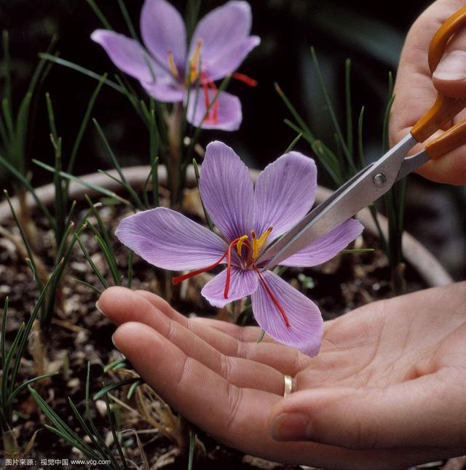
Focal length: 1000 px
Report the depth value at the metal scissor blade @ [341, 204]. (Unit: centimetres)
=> 31.7 cm
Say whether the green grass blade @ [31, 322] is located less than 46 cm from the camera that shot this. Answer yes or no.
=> yes
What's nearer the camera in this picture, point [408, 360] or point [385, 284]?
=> point [408, 360]
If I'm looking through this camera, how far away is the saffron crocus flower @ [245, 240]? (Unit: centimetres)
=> 34.2 cm
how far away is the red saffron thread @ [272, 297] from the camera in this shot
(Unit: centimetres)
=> 31.8 cm
